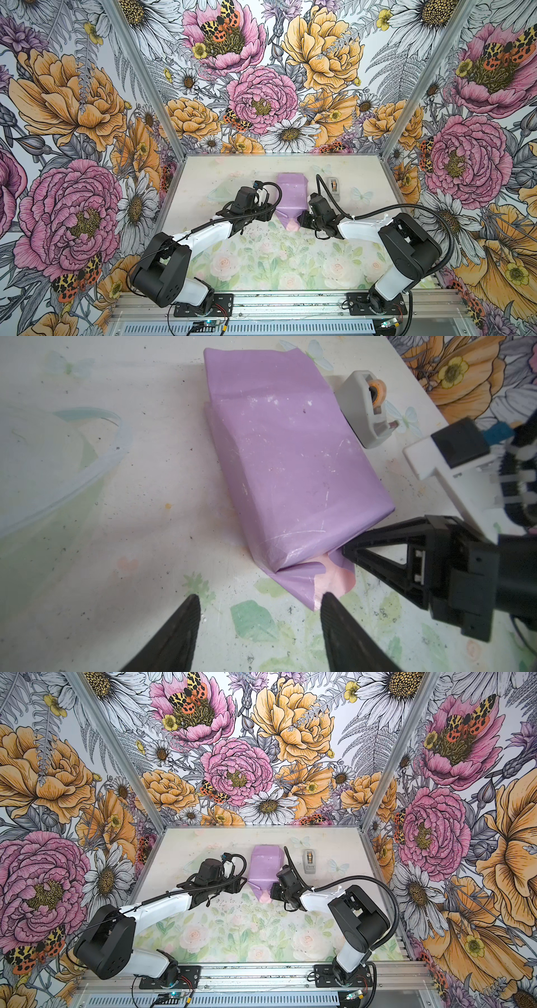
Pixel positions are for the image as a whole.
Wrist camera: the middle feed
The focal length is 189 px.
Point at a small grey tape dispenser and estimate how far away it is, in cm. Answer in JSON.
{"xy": [366, 411], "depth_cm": 31.0}
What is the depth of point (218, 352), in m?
0.194
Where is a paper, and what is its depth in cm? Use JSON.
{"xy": [290, 466], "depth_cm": 16.0}
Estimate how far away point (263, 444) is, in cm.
16.1
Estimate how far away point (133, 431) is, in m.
0.210
